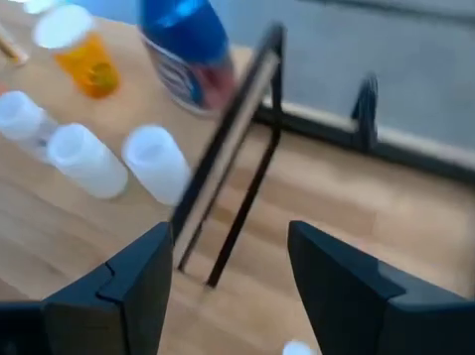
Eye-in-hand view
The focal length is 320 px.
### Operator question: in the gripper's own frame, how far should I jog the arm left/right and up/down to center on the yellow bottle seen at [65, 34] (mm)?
Go 117 millimetres left and 74 millimetres up.

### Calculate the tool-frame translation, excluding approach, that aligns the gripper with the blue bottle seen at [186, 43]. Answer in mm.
It's 22 millimetres left and 65 millimetres up in the gripper's frame.

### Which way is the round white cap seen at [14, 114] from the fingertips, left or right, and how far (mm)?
Best guess: 146 millimetres left.

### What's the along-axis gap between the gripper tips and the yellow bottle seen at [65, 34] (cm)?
17 centimetres ahead.

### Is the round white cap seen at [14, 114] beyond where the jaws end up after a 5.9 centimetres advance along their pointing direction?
yes

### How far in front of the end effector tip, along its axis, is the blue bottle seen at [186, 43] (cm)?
Close to 12 centimetres.

